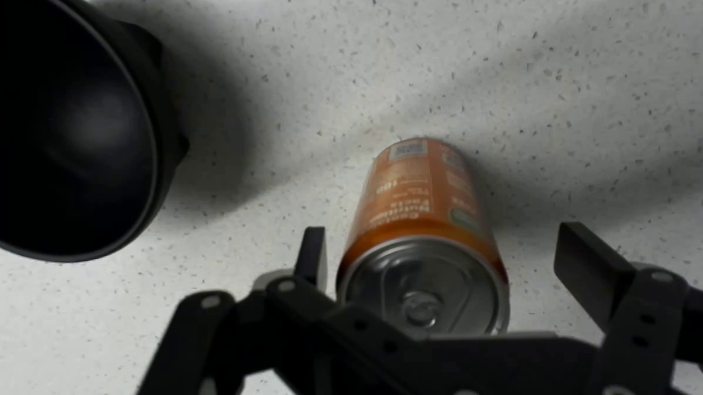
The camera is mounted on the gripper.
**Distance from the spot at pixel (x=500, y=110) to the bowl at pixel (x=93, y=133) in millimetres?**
209 millimeters.

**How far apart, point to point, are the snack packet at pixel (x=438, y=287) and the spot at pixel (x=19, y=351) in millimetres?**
Not found.

